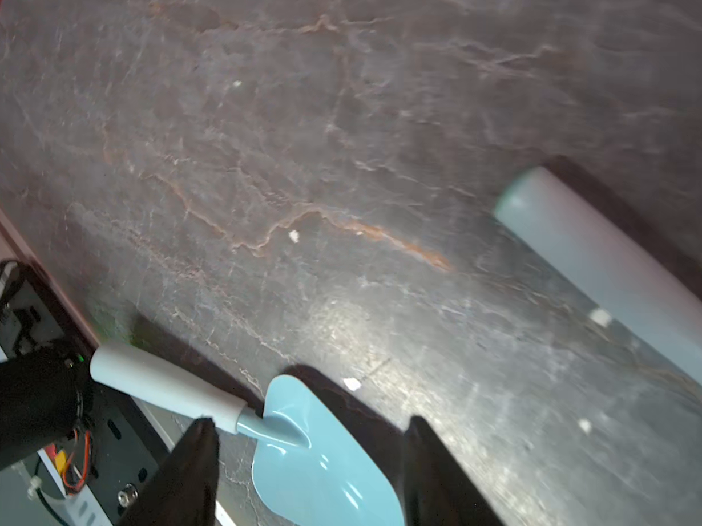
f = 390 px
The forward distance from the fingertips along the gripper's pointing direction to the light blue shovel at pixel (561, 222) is 6.5 centimetres.
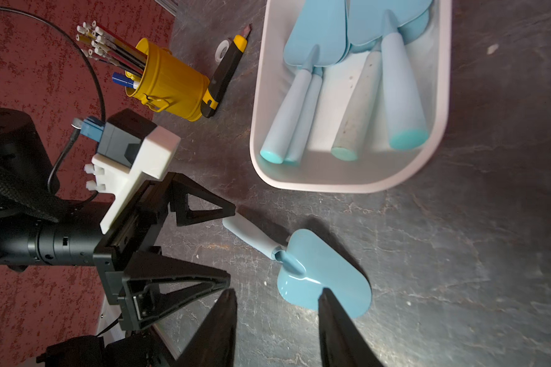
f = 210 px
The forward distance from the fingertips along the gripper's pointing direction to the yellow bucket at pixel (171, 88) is 32.1 centimetres.
